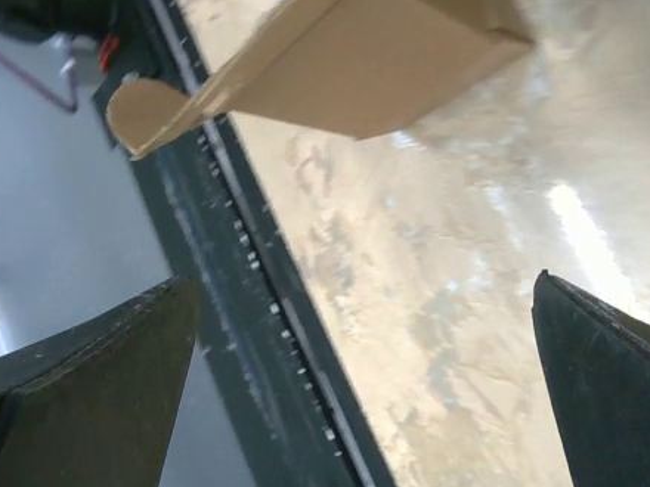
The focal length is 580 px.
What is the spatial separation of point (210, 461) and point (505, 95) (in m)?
0.45

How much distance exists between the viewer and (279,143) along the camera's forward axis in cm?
48.1

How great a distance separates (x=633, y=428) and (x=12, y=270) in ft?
2.86

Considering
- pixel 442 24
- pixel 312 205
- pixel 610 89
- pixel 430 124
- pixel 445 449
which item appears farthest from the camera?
pixel 312 205

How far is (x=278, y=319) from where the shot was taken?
1.661ft

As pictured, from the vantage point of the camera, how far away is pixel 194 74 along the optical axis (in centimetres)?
54.1

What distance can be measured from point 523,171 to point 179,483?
0.49 meters

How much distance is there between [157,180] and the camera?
583 millimetres

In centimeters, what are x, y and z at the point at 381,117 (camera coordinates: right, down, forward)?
(3.6, -8.0, 36.2)

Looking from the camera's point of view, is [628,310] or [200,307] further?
[200,307]

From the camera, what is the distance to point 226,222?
0.53 meters

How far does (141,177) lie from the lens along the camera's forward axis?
0.60 m

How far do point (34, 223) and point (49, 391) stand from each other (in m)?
0.75

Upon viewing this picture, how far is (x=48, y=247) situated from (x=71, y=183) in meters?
0.11

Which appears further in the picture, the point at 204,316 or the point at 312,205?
the point at 204,316

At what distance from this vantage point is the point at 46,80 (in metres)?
0.70

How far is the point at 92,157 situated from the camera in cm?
65.4

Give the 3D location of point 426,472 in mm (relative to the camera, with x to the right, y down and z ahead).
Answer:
(76, 171, 435)

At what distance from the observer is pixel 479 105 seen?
0.36 meters

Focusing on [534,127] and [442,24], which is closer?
[442,24]

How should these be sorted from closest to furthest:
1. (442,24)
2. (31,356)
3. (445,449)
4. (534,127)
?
(31,356) < (442,24) < (534,127) < (445,449)

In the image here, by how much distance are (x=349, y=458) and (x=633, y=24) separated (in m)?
0.38

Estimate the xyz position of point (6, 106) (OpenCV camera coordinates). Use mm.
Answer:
(-412, -178, 772)
